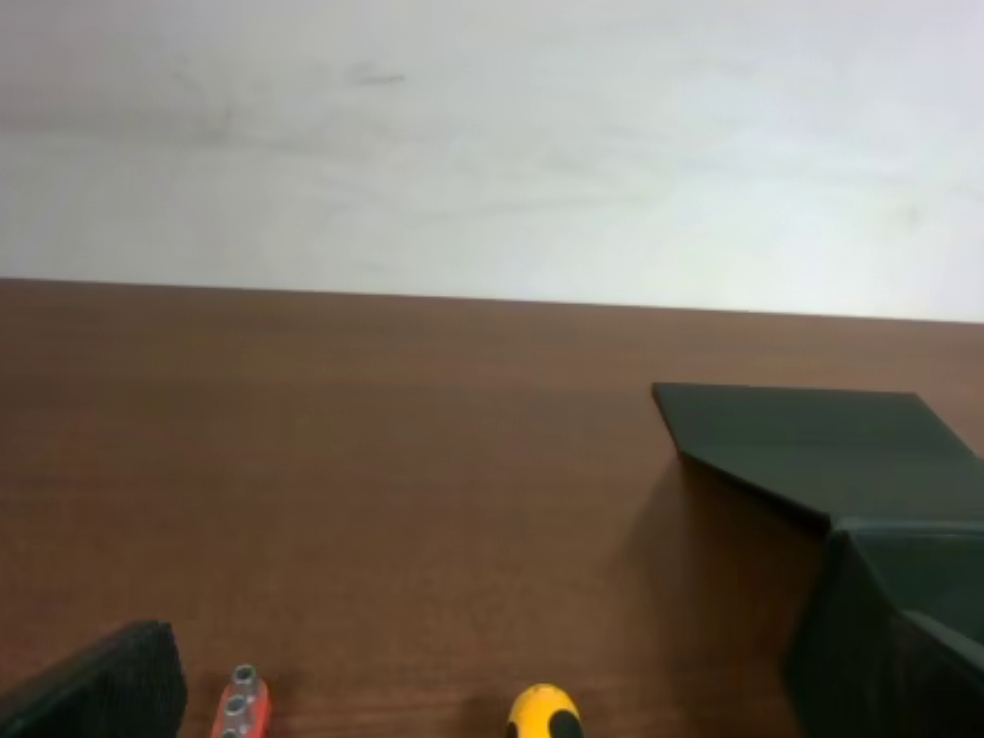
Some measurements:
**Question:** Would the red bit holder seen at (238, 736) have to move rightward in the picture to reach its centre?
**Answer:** Yes.

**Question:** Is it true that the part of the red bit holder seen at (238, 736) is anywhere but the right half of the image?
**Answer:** Yes.

